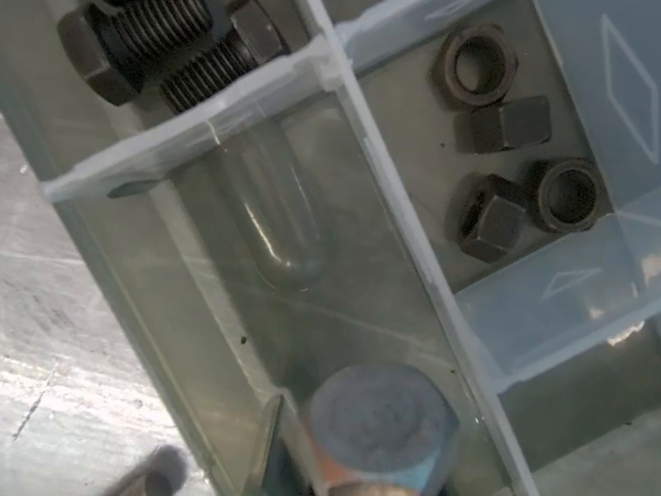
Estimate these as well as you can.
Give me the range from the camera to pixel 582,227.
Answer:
It's about 13 cm away.
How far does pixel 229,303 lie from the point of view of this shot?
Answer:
Its depth is about 15 cm.
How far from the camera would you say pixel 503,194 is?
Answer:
It's about 12 cm away.
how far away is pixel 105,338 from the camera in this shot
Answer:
That's 16 cm.
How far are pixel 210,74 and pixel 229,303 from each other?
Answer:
The distance is about 6 cm.
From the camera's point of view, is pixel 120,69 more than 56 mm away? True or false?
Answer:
True
